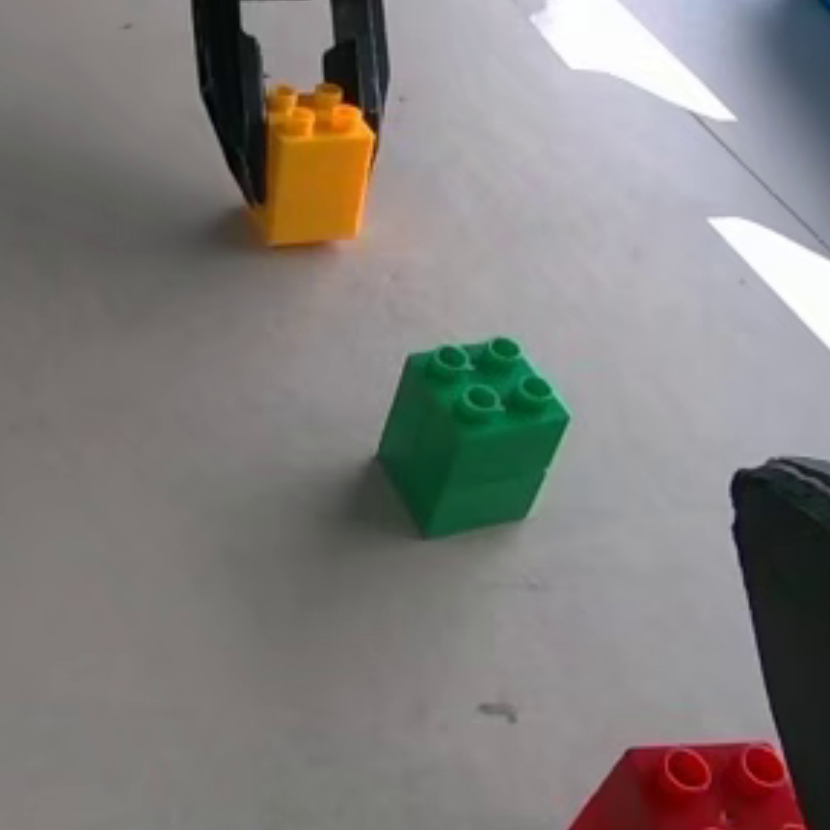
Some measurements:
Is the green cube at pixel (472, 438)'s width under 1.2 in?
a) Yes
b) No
b) No
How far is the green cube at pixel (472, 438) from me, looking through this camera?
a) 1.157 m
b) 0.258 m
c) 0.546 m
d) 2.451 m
b) 0.258 m
